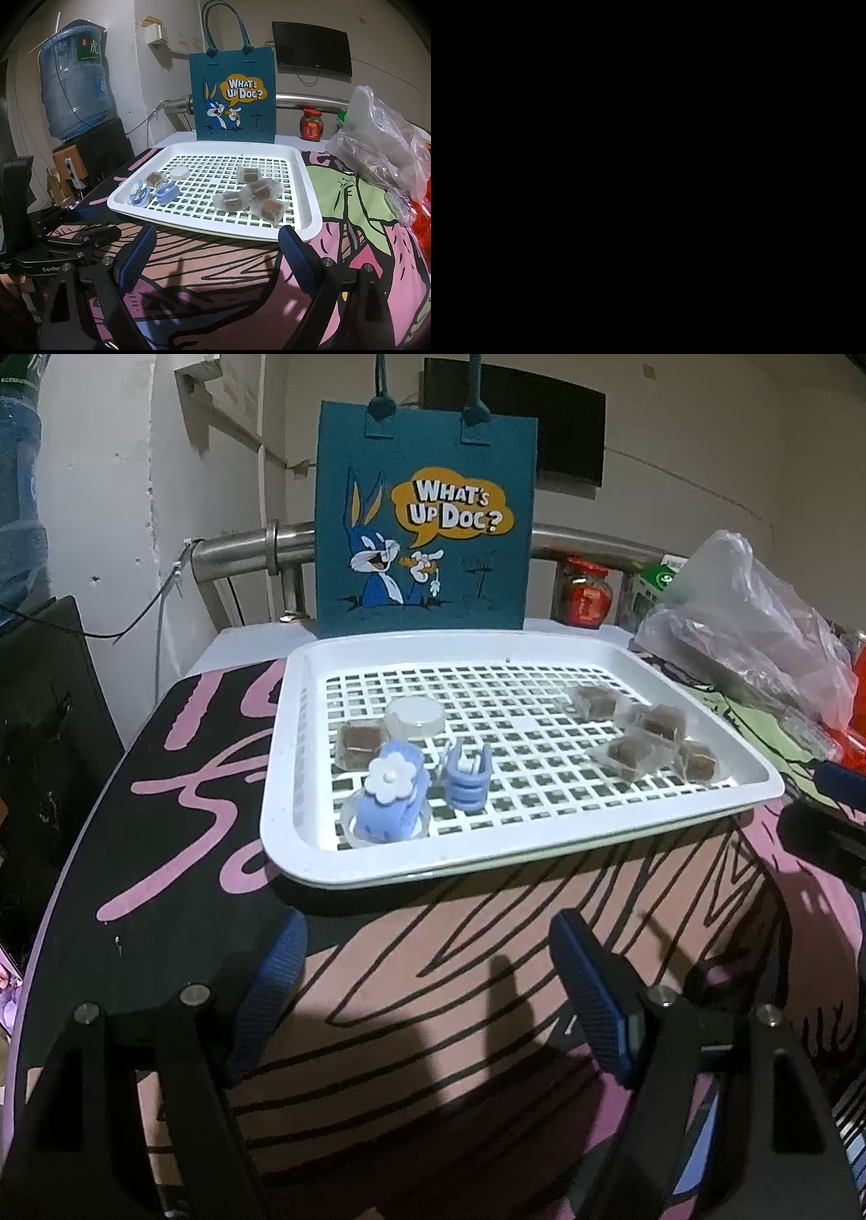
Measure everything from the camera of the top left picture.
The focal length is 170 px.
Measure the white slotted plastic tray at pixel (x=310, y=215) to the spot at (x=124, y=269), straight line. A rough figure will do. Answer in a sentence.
Between the white slotted plastic tray at pixel (x=310, y=215) and the spot at (x=124, y=269), the distance is 19 centimeters.
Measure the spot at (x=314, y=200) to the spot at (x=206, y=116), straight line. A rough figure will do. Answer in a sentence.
Between the spot at (x=314, y=200) and the spot at (x=206, y=116), the distance is 42 centimeters.
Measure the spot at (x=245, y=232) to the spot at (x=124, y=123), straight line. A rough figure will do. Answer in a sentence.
Between the spot at (x=245, y=232) and the spot at (x=124, y=123), the distance is 63 centimeters.
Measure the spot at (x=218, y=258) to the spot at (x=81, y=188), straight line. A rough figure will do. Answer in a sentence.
Between the spot at (x=218, y=258) and the spot at (x=81, y=188), the distance is 48 centimeters.
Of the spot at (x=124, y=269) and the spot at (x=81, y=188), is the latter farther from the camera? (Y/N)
Y
